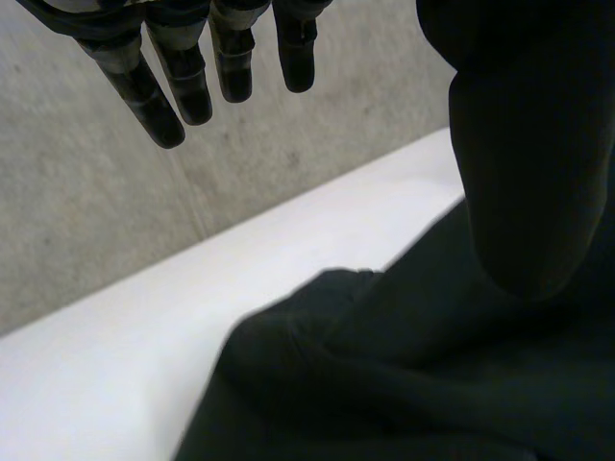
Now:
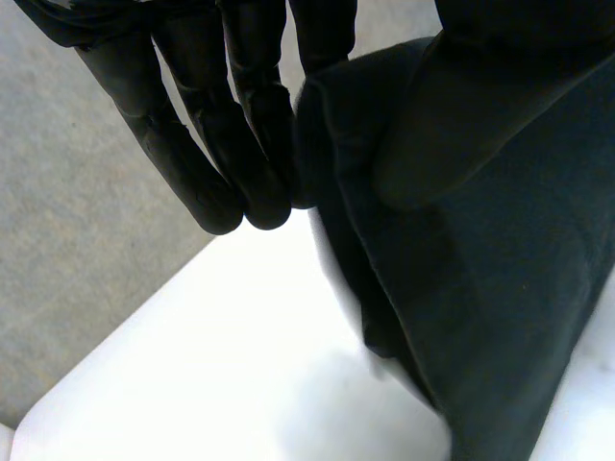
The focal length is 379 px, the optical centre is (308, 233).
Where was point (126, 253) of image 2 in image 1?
[34, 249]
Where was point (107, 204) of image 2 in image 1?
[29, 179]
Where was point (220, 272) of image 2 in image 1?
[145, 308]
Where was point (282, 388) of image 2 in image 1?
out of view
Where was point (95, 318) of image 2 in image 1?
out of view
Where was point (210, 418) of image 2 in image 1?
out of view
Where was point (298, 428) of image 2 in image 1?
out of view
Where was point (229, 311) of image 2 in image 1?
[129, 372]
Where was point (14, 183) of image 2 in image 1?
out of view
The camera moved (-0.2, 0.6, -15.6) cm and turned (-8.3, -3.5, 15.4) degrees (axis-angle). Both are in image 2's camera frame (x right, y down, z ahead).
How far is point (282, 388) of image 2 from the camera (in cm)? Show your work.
Same point in image 1: out of view, so can't triangulate
Estimated depth ≈ 38.3 cm
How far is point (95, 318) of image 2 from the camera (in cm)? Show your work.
Same point in image 1: out of view, so can't triangulate
Estimated depth ≈ 70.1 cm
